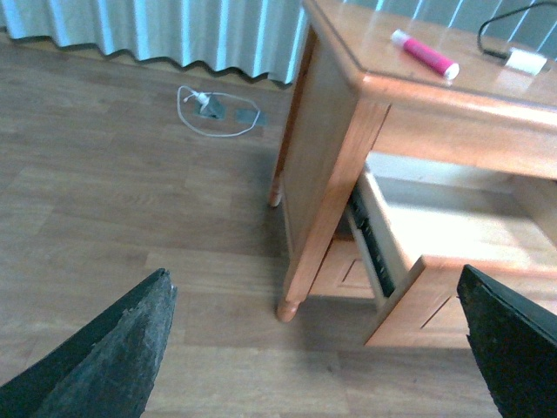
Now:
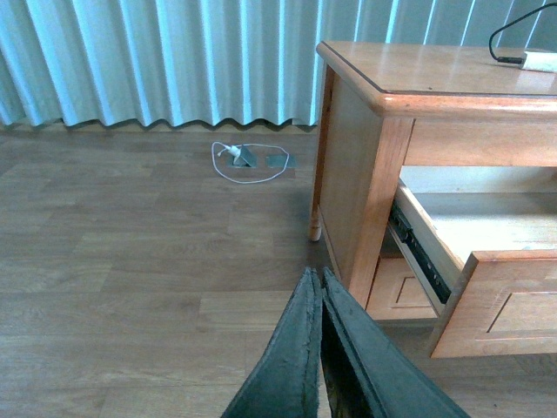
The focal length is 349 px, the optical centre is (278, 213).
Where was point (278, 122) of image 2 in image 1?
[253, 74]
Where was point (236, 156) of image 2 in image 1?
[203, 104]
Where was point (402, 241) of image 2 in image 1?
[357, 227]
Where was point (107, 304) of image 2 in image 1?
[44, 248]
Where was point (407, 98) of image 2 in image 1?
[386, 82]
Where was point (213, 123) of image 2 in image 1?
[183, 63]
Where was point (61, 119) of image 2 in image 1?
[4, 29]
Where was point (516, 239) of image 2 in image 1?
[464, 236]
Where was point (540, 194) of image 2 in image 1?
[493, 193]
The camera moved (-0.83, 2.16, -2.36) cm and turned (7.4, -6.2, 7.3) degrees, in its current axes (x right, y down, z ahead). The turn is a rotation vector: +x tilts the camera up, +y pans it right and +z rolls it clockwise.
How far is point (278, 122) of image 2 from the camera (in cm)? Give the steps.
Same point in image 1: (253, 74)
Lens distortion: small
Without the rotation = (253, 74) rotated by (-7.4, 6.2, -7.3) degrees = (277, 126)
Shift in y = 126 − 122 = 4 px, too small to triangulate
Depth ≈ 165.5 cm
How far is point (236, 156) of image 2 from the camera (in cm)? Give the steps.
Same point in image 1: (203, 104)
Lens distortion: small
Without the rotation = (203, 104) rotated by (-7.4, 6.2, -7.3) degrees = (234, 161)
Shift in y = 161 − 156 = 5 px, too small to triangulate
Depth ≈ 139.1 cm
